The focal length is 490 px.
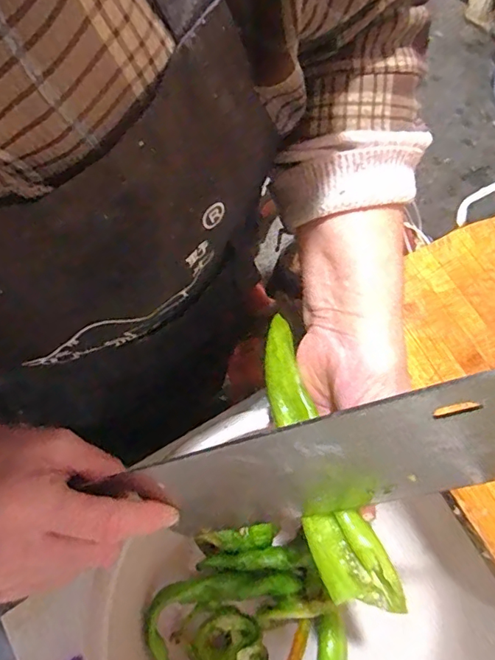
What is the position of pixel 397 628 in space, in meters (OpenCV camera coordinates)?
(0.130, 0.259, 0.426)

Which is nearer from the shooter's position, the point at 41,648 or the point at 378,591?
the point at 378,591

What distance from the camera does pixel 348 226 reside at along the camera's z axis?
0.279m

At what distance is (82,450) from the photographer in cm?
25.5

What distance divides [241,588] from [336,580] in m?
0.185

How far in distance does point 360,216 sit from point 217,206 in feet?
0.280

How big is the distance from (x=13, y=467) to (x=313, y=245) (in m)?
0.200

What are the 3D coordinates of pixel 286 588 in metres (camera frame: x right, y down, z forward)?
(0.033, 0.220, 0.417)

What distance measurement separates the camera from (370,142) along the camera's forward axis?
0.270m

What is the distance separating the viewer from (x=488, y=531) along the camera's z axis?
0.329m

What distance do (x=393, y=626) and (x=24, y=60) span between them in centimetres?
48.2

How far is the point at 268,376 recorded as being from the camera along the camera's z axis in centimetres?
31.1

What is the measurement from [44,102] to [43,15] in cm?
2.4

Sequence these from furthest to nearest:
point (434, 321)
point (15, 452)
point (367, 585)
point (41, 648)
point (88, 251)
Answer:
point (41, 648) > point (434, 321) > point (367, 585) > point (15, 452) > point (88, 251)

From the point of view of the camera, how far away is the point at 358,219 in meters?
0.278

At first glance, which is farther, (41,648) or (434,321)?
(41,648)

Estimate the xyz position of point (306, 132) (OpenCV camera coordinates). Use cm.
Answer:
(3.4, -11.2, 28.0)

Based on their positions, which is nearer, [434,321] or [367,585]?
[367,585]

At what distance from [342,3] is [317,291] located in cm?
14.7

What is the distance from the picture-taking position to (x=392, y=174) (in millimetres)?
280

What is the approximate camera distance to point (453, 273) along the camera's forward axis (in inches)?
15.84

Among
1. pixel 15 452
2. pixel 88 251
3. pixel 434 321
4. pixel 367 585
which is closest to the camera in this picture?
pixel 88 251

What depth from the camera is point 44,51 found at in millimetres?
137
